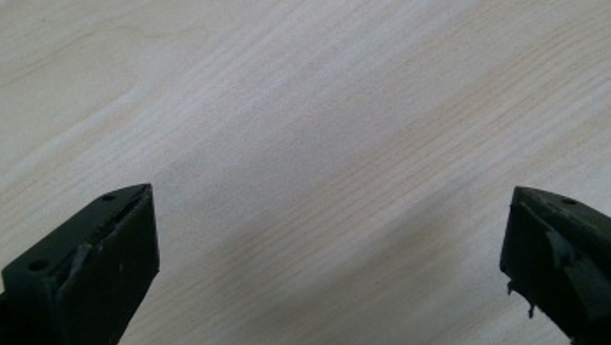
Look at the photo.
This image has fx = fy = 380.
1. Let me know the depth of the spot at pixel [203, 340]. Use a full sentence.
Seen from the camera, the spot at pixel [203, 340] lies at a depth of 12.3 cm.
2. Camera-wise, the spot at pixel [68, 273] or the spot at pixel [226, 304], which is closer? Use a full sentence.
Comparing the spot at pixel [68, 273] with the spot at pixel [226, 304], the nearer to the camera is the spot at pixel [68, 273].
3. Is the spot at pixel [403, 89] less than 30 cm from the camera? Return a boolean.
True
